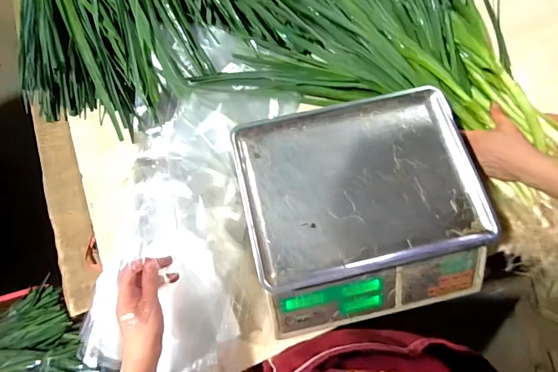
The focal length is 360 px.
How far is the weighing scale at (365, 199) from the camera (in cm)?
55.7
